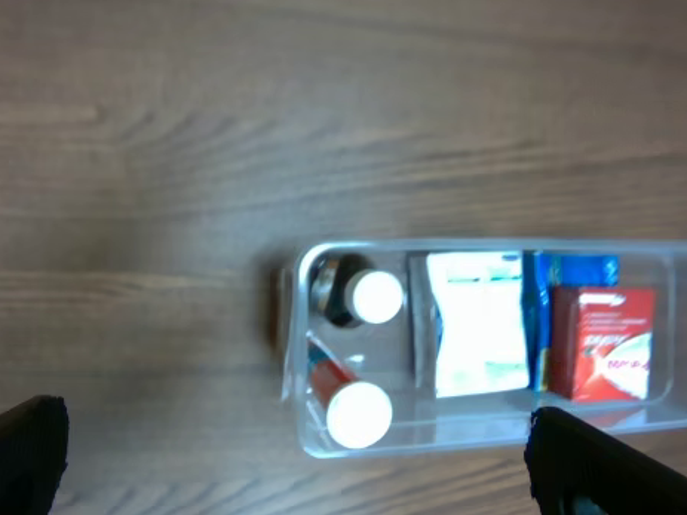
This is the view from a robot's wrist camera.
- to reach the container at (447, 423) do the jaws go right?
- yes
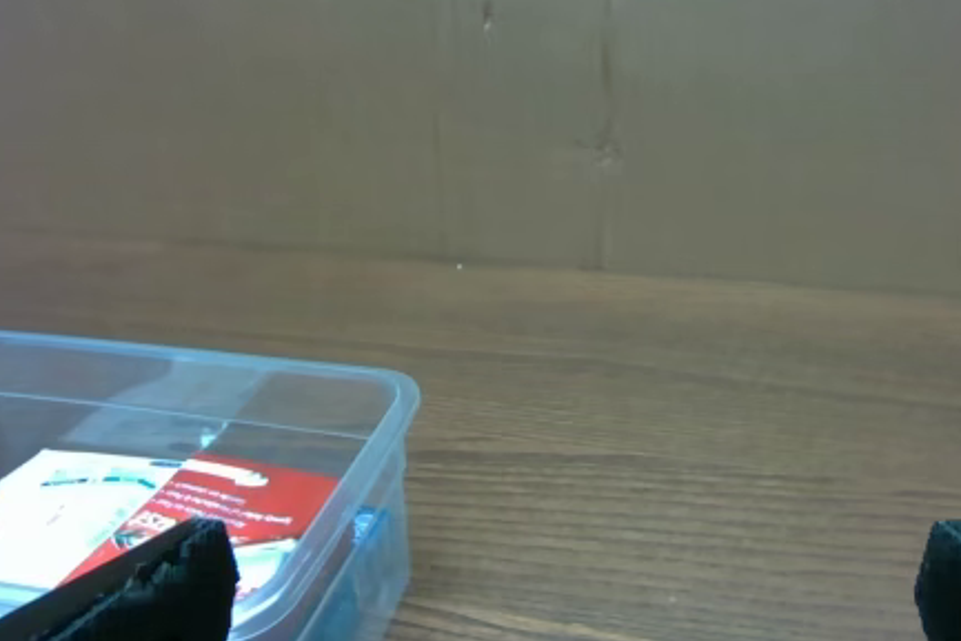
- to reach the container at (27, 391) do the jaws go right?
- no
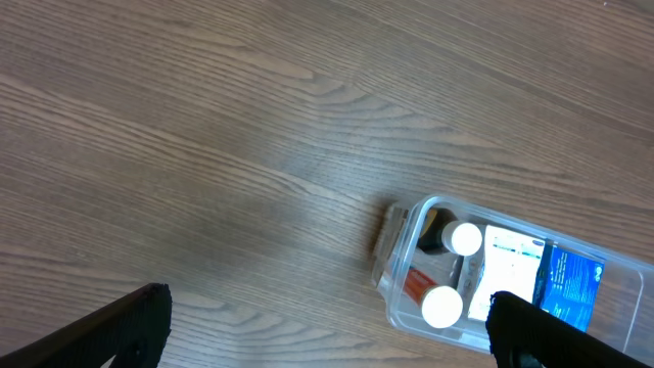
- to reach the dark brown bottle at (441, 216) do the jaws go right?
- yes
